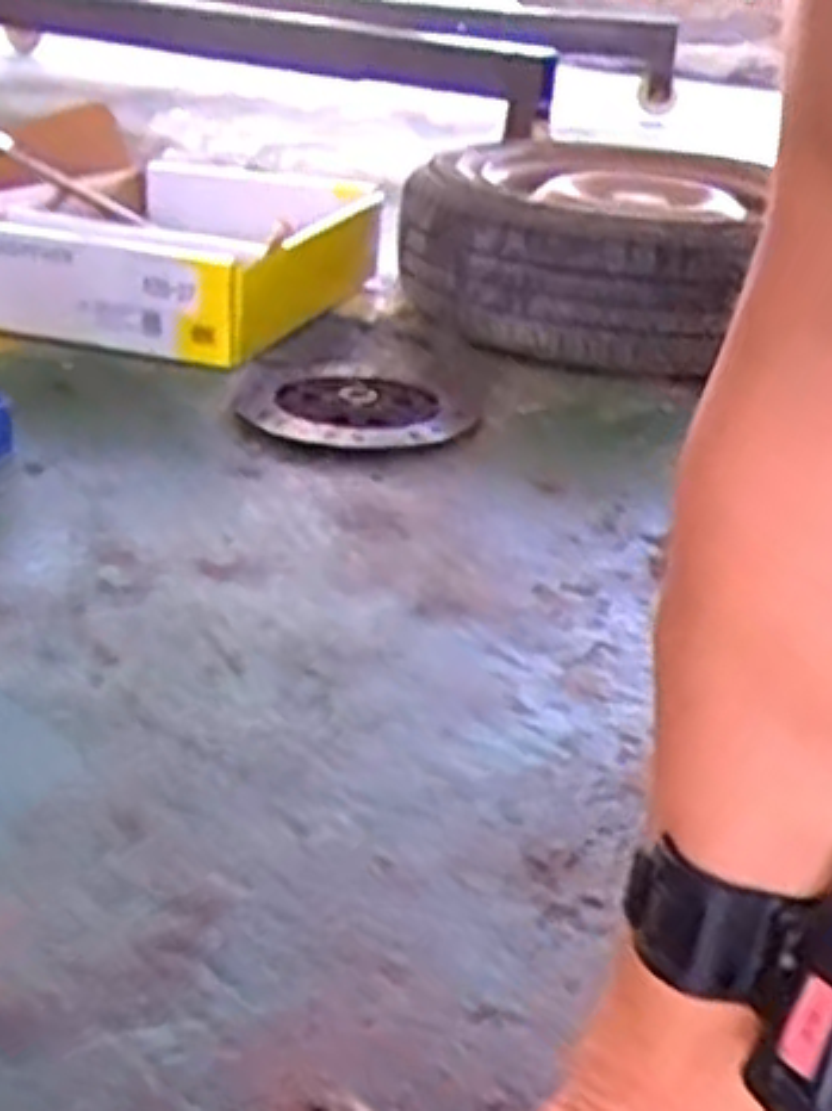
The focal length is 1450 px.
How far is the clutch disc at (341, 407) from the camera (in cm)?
140.5
